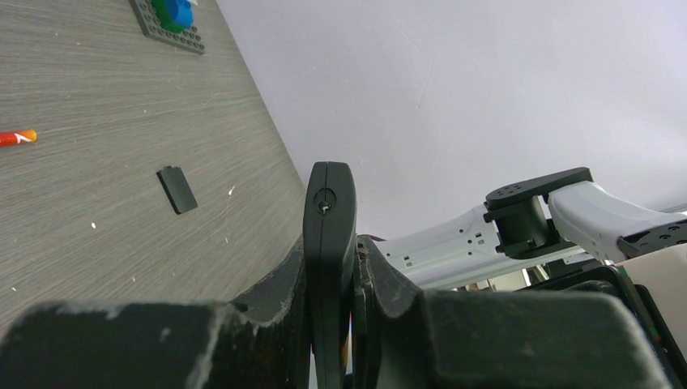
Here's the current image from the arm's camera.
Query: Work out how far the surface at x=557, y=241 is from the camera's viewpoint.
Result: The depth is 45.4 cm.
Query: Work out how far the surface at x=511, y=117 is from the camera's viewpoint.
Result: The depth is 74.8 cm.
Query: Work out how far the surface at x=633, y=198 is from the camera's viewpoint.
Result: The depth is 75.5 cm.
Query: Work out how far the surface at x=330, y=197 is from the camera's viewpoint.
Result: The depth is 9.4 cm.
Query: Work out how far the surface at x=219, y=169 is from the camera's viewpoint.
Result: The depth is 53.5 cm.
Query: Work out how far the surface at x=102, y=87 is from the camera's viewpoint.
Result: The depth is 38.2 cm.
